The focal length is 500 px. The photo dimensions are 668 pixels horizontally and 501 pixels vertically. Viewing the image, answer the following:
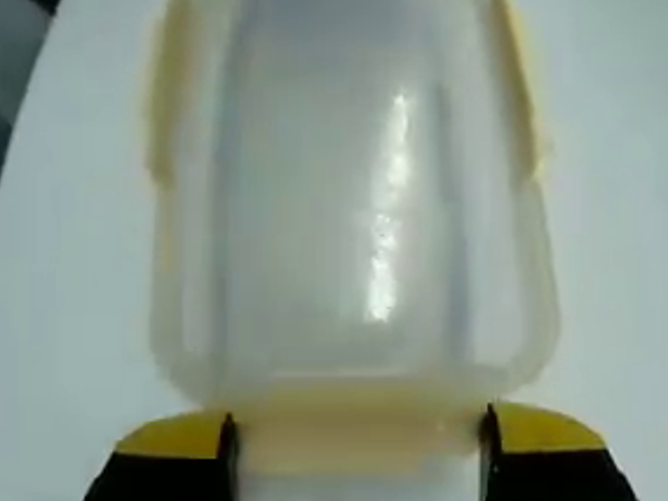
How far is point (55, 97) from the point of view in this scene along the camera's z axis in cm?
23.7

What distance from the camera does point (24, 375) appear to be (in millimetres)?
208

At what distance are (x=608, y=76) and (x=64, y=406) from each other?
0.336 meters

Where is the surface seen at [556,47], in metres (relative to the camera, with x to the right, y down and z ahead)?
(0.126, -0.111, 0.243)

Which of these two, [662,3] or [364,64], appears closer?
[364,64]

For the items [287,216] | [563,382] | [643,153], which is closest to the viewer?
[287,216]

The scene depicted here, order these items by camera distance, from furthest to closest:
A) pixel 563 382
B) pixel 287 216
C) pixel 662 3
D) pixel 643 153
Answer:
pixel 662 3 > pixel 643 153 > pixel 563 382 > pixel 287 216

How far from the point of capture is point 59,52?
0.243 m

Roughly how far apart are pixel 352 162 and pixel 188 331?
3.79 inches

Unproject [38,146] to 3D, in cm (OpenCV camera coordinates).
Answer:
(-16.1, -5.1, 23.2)

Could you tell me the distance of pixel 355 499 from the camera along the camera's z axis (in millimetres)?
200

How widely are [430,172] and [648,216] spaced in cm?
13.2

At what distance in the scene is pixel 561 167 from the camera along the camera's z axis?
22.8cm

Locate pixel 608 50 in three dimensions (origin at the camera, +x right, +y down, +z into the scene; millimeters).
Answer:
(163, -114, 243)

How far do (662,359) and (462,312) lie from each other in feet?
0.398

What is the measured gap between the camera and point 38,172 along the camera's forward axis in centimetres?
22.9

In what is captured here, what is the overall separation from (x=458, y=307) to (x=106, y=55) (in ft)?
0.739

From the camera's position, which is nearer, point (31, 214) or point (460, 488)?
point (460, 488)

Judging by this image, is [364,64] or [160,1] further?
[160,1]

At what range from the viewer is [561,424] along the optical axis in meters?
0.094

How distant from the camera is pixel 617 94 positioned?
23.7 cm

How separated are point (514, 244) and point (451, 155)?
1.94 inches

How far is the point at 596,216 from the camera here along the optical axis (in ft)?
0.733
